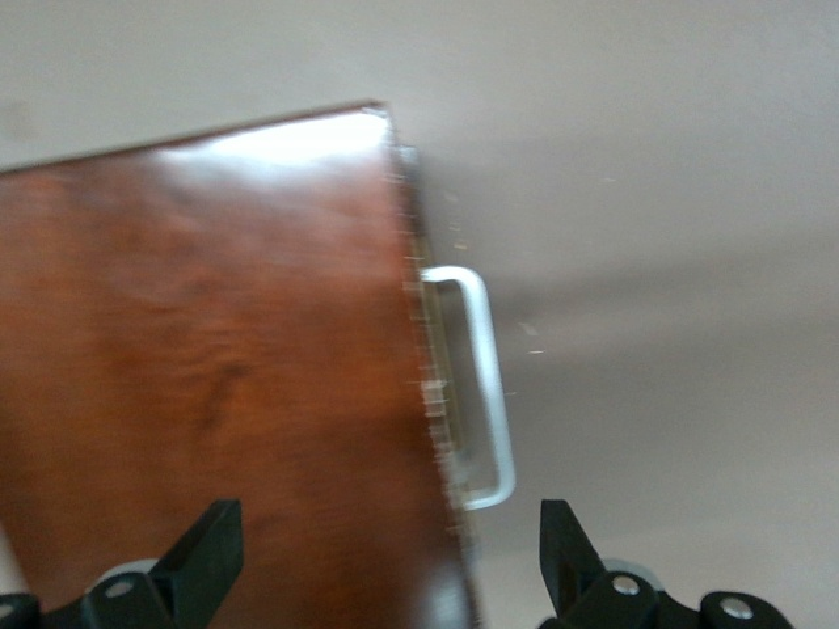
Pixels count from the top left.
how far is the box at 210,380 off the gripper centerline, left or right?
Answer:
The left/right displacement of the box at 210,380 relative to the tool tip is 10.1 cm to the left.
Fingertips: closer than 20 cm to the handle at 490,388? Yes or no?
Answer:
No
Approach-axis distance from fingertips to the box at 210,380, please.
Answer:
The approach-axis offset between the TCP and the box at 210,380 is 10.3 cm.
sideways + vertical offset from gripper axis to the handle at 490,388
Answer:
The sideways and vertical offset from the gripper's axis to the handle at 490,388 is 7.4 cm to the right and 3.2 cm down.
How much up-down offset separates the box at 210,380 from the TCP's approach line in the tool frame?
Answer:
Viewed through the wrist-mounted camera, the box at 210,380 is displaced vertically from the gripper's boresight by 2.2 cm up.
